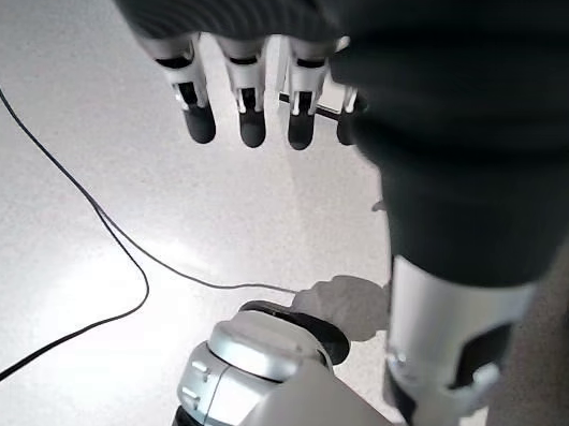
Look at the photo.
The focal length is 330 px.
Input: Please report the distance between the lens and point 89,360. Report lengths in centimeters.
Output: around 53 centimetres
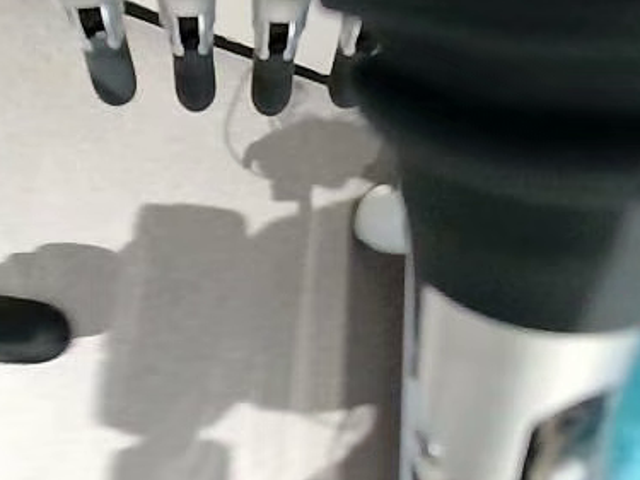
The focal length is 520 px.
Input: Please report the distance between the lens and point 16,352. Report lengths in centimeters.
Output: around 50 centimetres
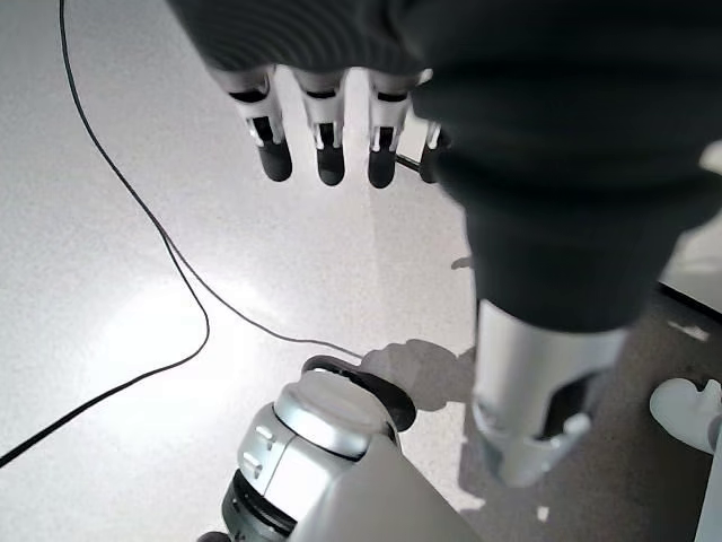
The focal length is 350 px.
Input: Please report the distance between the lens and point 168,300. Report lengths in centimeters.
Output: around 60 centimetres
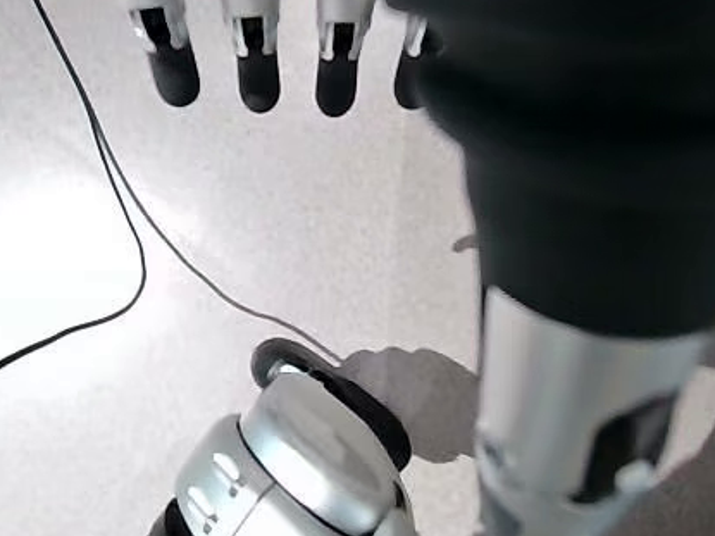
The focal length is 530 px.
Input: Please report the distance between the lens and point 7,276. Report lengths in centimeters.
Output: around 55 centimetres
